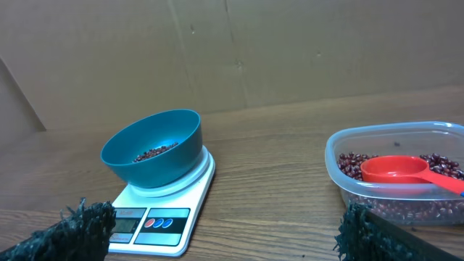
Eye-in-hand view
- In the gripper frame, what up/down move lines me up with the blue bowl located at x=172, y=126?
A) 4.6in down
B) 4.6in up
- A)
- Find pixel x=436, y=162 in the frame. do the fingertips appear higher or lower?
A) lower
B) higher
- A)
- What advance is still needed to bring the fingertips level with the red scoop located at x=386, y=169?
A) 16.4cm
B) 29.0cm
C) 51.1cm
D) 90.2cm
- A)
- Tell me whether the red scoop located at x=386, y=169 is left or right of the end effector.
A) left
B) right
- B)
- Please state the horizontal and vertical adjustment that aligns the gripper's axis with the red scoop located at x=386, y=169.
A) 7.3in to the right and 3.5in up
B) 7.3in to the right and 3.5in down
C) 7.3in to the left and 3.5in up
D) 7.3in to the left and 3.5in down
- B)
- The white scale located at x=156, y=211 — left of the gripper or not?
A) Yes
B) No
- A)
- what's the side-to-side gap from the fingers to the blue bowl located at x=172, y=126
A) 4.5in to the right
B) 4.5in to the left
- B)
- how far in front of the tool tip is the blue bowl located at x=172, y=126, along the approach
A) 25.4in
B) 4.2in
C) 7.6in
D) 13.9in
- D)
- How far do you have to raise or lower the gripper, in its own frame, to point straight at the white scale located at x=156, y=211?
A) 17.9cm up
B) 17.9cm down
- B)
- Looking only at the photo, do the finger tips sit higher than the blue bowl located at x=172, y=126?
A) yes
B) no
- B)
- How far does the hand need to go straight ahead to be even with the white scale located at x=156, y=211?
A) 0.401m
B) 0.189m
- B)
